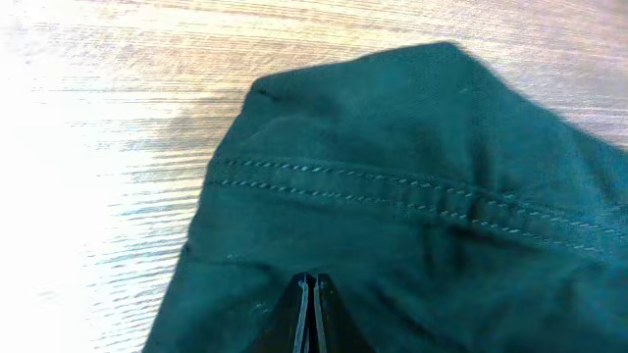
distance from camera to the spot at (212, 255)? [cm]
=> 12
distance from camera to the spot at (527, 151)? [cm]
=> 19
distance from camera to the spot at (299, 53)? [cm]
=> 16
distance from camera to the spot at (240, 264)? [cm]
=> 13
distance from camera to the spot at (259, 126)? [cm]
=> 14
